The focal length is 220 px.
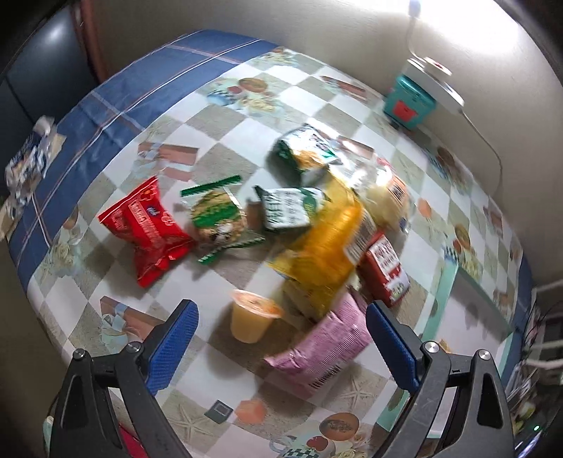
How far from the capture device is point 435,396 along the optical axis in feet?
0.130

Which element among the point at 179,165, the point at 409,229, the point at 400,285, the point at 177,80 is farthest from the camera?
the point at 177,80

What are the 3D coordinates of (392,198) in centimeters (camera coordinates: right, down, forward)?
(12.0, -4.7, 20.8)

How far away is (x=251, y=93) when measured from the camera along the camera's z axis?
0.282m

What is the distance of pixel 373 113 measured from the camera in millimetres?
316

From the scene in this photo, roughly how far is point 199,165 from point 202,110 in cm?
10.5

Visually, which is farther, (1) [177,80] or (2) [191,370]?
(1) [177,80]

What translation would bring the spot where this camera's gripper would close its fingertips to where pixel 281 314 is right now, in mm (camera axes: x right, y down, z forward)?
(1, 25, 42)

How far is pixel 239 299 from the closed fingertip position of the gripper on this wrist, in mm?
53

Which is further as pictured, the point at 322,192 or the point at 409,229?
the point at 409,229

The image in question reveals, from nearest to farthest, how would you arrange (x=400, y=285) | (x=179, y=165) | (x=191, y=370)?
(x=191, y=370) → (x=400, y=285) → (x=179, y=165)

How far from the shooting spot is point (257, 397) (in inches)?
6.83

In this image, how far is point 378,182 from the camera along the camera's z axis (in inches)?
8.44

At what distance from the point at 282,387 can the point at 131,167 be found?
311 mm

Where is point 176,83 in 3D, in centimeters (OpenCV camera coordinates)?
(-18.4, -28.0, 27.2)

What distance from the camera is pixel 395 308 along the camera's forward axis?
0.726 ft

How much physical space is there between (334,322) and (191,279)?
0.139 metres

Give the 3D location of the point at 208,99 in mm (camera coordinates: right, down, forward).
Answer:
(-111, -217, 266)

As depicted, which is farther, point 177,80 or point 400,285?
point 177,80

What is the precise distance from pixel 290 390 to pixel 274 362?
0.047m

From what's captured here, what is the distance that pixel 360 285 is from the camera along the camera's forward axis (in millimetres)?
216

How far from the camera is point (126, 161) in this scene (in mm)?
219

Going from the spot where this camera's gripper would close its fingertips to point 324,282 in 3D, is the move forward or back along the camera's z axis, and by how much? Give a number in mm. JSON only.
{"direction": "forward", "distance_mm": 37}

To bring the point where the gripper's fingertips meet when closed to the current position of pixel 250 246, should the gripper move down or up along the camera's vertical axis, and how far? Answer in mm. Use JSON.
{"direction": "up", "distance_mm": 30}

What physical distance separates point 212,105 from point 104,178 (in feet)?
0.612

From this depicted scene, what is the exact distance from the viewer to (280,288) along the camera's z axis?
0.688ft

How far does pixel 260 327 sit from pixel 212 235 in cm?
9.2
